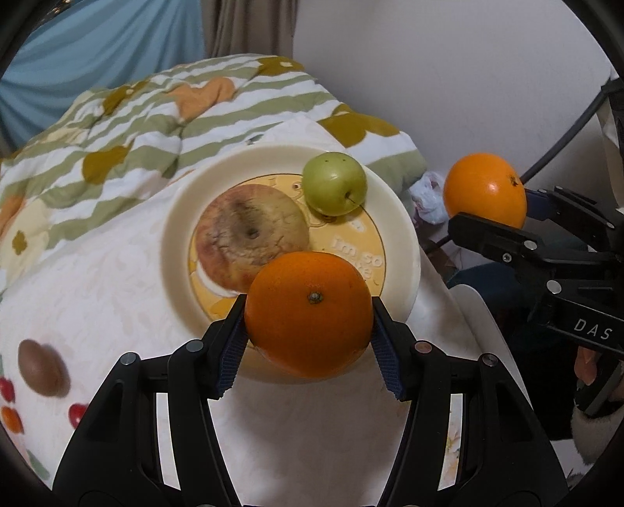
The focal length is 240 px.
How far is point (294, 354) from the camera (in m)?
0.08
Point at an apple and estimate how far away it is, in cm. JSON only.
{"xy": [334, 187], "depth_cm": 17.9}
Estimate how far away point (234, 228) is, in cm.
12.9
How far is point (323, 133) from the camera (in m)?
0.27
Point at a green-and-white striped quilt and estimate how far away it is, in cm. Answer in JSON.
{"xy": [120, 143], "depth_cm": 48.8}
